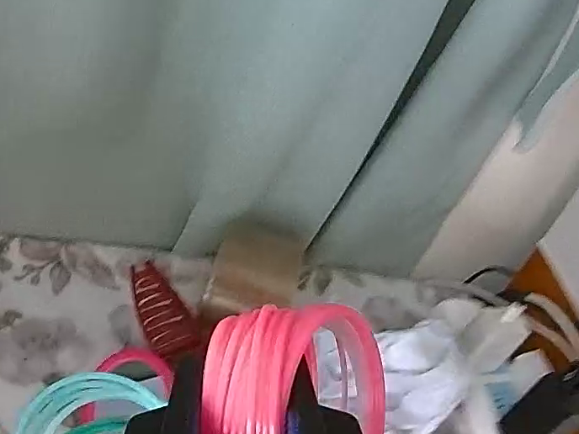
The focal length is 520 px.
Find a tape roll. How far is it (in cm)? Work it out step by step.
Pixel: (259, 261)
Edges: (213, 268), (295, 294)
Span in pixels = sqrt((295 - 213)^2 + (294 - 268)^2) = 86 px
Actual span: about 5.7 cm
Distance from the camera = focal length * actual span / span in pixels = 520 * 5.7 / 86 = 34.5 cm
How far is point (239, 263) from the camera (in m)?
0.338
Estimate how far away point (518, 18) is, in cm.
26.8
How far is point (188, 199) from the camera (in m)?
0.384
